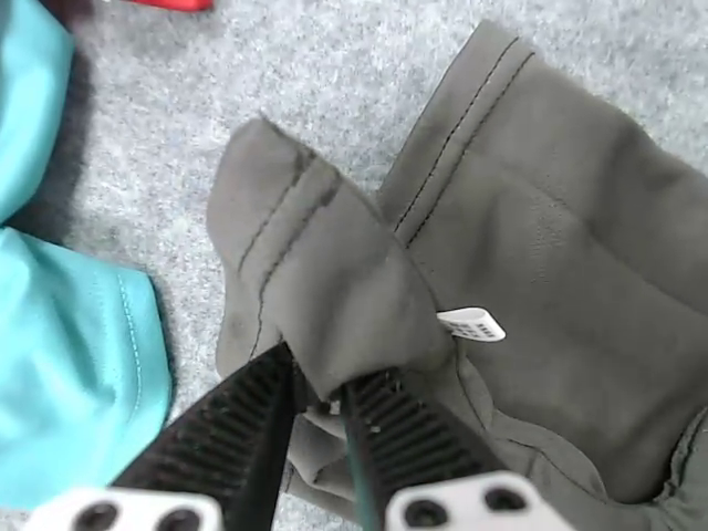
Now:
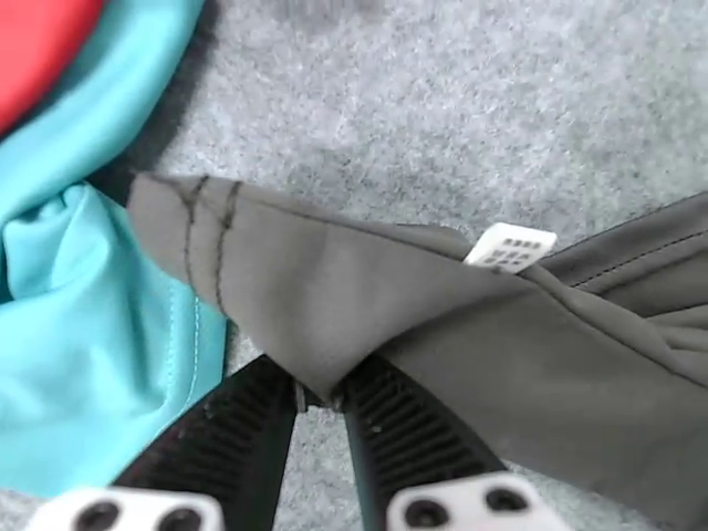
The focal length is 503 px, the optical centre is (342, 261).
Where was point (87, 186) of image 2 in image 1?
[7, 227]
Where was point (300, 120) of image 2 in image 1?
[179, 133]
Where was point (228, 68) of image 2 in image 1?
[108, 107]
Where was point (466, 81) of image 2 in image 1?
[307, 62]
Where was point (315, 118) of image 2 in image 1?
[191, 128]
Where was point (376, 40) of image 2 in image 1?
[222, 50]
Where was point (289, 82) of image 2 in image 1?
[161, 104]
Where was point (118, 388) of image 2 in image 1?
[70, 390]
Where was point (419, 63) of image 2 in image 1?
[264, 58]
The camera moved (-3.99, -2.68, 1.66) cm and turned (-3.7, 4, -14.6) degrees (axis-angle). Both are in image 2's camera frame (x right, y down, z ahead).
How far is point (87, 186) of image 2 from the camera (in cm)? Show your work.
Same point in image 1: (7, 227)
Lens distortion: small
With the camera's turn undone = (7, 227) rotated by (3.7, -4, 14.6) degrees = (-25, 98)
Parallax in x = -25 - 87 = -112 px
Pixels from centre = -25 - 342 = -367 px
Depth = (focal length * move right - pixels from centre * move ahead) / parallax = (503 * (-3.99) - (-367) * 1.66) / (-112) = (-2006.97 - (-609.22)) / (-112) = -1397.75 / (-112) = 12.5 cm
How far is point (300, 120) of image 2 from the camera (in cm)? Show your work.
Same point in image 1: (179, 133)
Lens distortion: small
With the camera's turn undone = (179, 133) rotated by (3.7, -4, 14.6) degrees = (180, 51)
Parallax in x = 180 - 300 = -120 px
Pixels from centre = 180 - 342 = -162 px
Depth = (focal length * move right - pixels from centre * move ahead) / parallax = (503 * (-3.99) - (-162) * 1.66) / (-120) = (-2006.97 - (-268.92)) / (-120) = -1738.05 / (-120) = 14.5 cm
